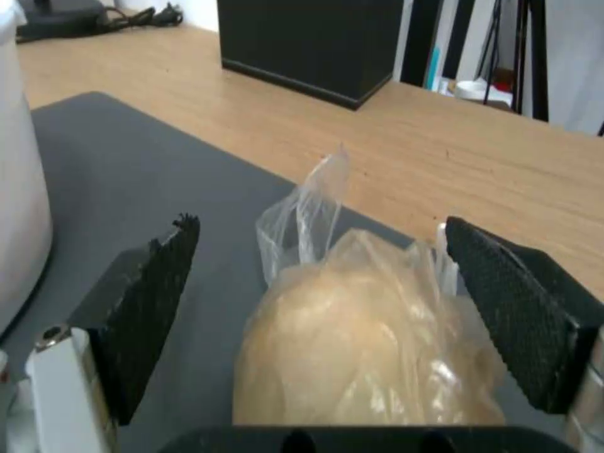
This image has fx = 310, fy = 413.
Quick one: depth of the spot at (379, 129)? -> ~273 mm.
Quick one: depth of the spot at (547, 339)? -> ~79 mm.
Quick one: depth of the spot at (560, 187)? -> ~222 mm.
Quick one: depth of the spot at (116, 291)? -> ~78 mm.
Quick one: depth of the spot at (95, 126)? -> ~253 mm.
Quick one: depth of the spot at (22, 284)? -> ~133 mm.
